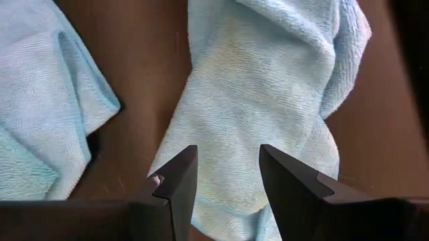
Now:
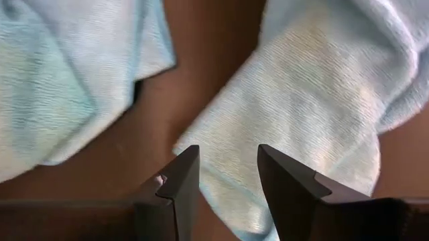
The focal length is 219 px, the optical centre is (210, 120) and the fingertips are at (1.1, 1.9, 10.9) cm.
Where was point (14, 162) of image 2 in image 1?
out of view
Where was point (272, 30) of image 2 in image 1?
[197, 53]
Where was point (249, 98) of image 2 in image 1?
[195, 122]
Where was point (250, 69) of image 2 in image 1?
[187, 95]
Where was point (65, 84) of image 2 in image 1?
[20, 161]
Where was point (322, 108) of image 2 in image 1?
[263, 113]
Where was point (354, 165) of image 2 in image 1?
[313, 153]
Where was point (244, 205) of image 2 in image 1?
[225, 219]
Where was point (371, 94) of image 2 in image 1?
[304, 87]
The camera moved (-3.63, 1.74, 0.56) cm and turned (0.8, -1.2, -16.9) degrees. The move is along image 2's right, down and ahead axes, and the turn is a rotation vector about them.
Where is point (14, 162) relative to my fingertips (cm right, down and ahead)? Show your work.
In image 1: out of view, so can't triangulate
Depth: about 16.6 cm
Right of the camera = (x - centre x) * depth / focal length = (14 - 210) * 16.6 / 219 = -14.9 cm
Down from the camera = (y - centre y) * depth / focal length = (162 - 120) * 16.6 / 219 = 3.2 cm
Offset = (right, down, depth) - fingertips = (-14.9, 3.2, 16.6) - (1.1, 1.9, 10.9) = (-16.0, 1.3, 5.7) cm
Between the fingers? no
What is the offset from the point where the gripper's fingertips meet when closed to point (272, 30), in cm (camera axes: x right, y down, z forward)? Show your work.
In image 1: (197, 53)
Lens distortion: small
With the camera's turn undone = (197, 53) rotated by (-0.8, 1.2, 16.9) degrees = (221, 56)
Shift in x = 221 - 272 = -51 px
Pixels from centre = 221 - 210 = 11 px
Depth = (focal length * move right - pixels from centre * move ahead) / shift = (219 * (-3.63) - 11 * 0.56) / (-51) = (-794.97 - 6.16) / (-51) = -801.13 / (-51) = 15.7 cm
Right of the camera = (x - centre x) * depth / focal length = (272 - 210) * 15.7 / 219 = 4.4 cm
Down from the camera = (y - centre y) * depth / focal length = (30 - 120) * 15.7 / 219 = -6.5 cm
Offset = (right, down, depth) - fingertips = (4.4, -6.5, 15.7) - (1.1, 1.9, 10.9) = (3.3, -8.4, 4.8) cm
Between the fingers? no
